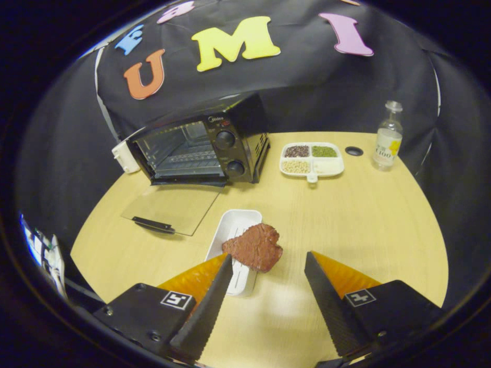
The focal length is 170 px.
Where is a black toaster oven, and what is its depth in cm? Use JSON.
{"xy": [201, 149], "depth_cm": 48.4}
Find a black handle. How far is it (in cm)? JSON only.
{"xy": [154, 224], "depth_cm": 27.6}
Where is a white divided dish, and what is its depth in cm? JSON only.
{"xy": [341, 167], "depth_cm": 36.7}
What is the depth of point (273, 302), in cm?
17.8
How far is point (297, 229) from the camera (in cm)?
27.3
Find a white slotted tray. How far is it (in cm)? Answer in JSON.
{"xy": [235, 223], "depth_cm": 28.2}
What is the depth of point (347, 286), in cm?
7.9
